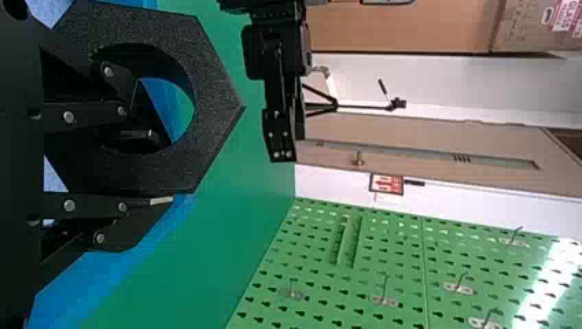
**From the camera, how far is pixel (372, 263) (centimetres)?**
about 92.9 cm

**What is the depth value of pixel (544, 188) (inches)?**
about 56.6 in

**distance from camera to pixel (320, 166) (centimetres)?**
about 172.4 cm

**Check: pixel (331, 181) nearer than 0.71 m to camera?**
no

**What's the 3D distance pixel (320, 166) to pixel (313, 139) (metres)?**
about 0.388 m

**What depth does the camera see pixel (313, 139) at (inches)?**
about 81.2 in

